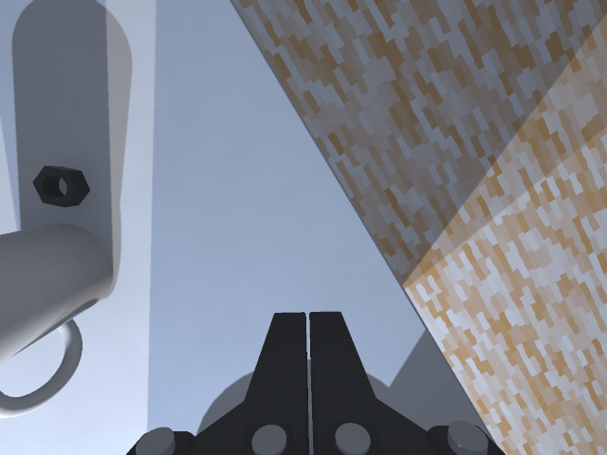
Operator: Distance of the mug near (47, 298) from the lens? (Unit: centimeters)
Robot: 16.4 centimeters
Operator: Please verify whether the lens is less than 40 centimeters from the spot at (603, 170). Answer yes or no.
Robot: no
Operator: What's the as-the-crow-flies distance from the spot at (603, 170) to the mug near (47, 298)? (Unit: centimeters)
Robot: 132.4 centimeters
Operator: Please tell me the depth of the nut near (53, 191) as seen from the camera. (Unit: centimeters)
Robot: 20.4 centimeters
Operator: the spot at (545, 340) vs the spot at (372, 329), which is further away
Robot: the spot at (545, 340)
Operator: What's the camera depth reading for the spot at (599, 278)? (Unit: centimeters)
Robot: 96.1 centimeters
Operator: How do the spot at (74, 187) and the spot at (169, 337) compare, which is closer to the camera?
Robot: the spot at (74, 187)
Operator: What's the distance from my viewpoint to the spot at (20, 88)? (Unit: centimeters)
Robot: 19.7 centimeters
